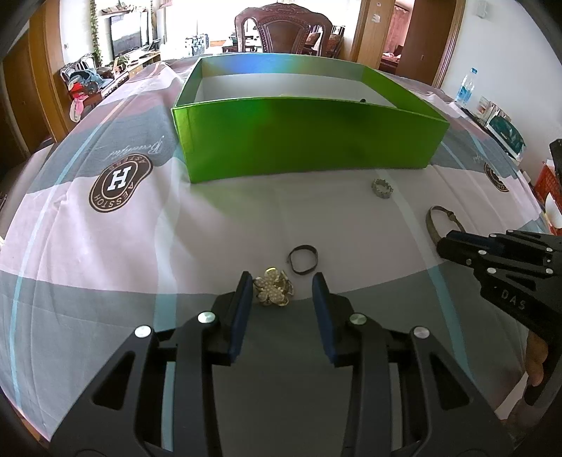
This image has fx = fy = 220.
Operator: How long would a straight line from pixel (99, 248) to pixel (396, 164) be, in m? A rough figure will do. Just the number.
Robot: 0.30
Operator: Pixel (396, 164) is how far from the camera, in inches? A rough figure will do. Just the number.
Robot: 8
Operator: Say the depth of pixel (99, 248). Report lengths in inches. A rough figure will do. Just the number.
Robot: 5
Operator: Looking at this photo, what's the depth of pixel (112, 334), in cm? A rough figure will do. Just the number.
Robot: 9
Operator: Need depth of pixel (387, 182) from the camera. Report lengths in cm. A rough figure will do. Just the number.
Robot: 20
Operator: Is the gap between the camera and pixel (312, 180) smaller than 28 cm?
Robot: yes
